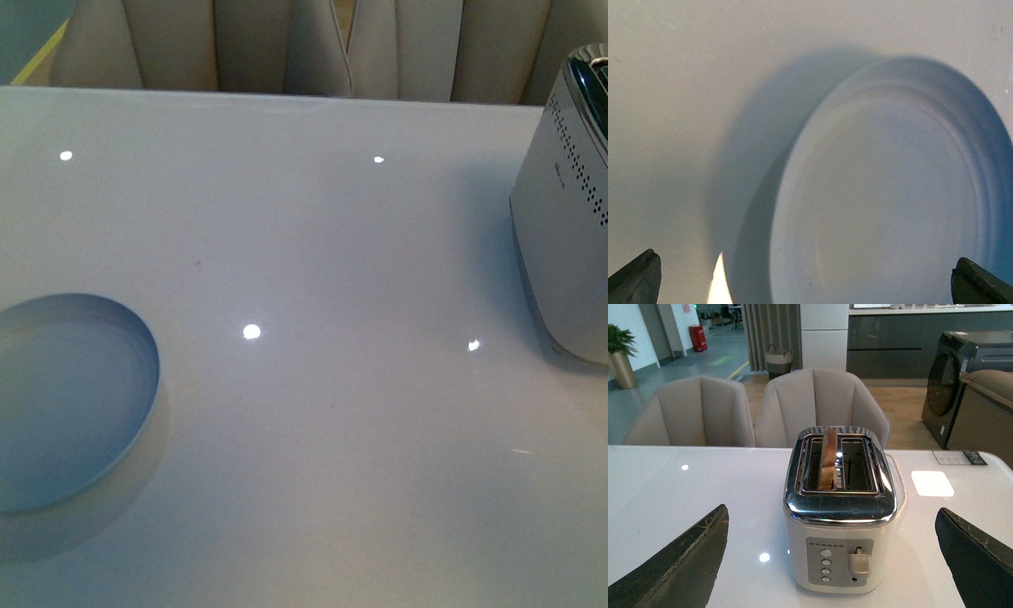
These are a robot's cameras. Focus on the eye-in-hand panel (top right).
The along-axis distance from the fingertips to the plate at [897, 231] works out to 10.1cm.
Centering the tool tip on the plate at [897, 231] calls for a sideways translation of 6.9cm right.
